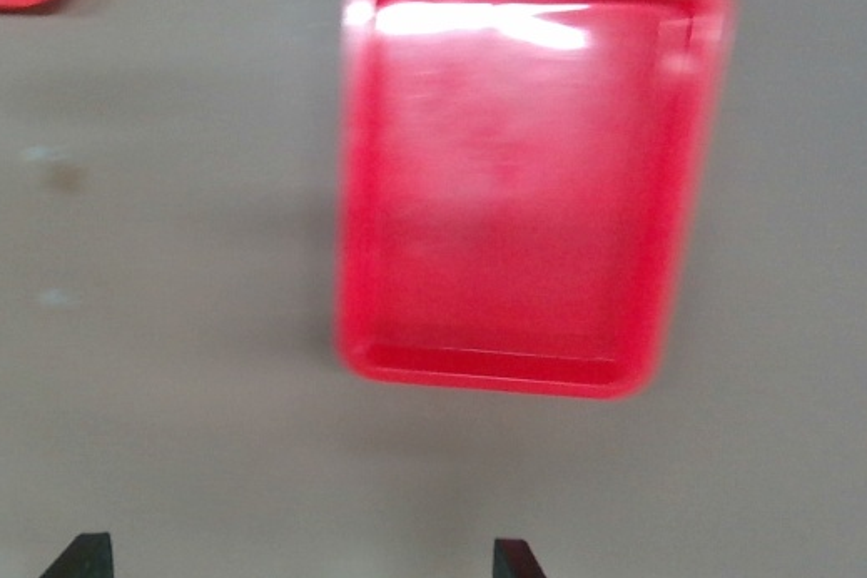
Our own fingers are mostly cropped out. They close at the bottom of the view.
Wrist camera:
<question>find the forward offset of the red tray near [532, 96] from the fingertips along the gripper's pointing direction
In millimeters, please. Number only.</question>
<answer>357</answer>
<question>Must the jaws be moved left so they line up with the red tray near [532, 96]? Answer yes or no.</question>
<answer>no</answer>
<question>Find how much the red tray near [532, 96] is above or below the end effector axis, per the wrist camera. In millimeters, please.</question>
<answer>up: 190</answer>
